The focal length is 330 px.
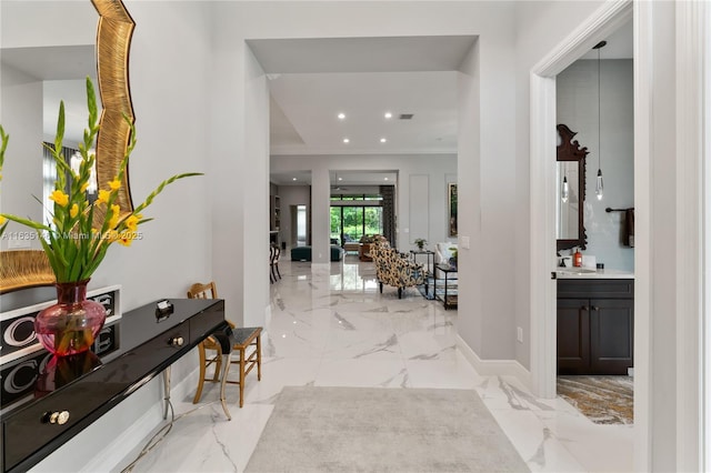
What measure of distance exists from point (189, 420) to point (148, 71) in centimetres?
234

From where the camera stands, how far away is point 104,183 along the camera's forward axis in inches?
68.6

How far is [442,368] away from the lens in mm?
3041

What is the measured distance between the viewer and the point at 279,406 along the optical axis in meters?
2.36

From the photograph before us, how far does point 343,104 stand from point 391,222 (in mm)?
9380

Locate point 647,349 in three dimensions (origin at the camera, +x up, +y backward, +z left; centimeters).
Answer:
(-51, -148, -132)

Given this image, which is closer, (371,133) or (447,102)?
(447,102)

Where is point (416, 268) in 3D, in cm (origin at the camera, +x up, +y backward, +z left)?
(-57, -589, -110)

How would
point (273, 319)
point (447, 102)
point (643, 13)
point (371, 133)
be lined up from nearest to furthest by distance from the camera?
point (643, 13)
point (273, 319)
point (447, 102)
point (371, 133)

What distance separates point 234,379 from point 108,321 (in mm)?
1403

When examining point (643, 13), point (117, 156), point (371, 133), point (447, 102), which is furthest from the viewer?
point (371, 133)

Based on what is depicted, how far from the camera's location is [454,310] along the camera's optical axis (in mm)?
5098

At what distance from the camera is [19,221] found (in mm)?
1100

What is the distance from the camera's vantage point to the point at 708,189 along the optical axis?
4.14 feet

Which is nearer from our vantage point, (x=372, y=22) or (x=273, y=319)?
(x=372, y=22)

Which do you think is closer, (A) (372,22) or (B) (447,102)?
(A) (372,22)

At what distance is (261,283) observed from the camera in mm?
3506

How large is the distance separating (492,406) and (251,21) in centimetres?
382

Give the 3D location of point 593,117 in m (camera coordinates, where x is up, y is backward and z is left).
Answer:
(1.25, -3.41, -2.50)

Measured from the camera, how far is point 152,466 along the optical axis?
179 centimetres

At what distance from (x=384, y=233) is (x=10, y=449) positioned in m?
14.6

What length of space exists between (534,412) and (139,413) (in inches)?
104

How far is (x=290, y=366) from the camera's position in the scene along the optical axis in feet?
10.0
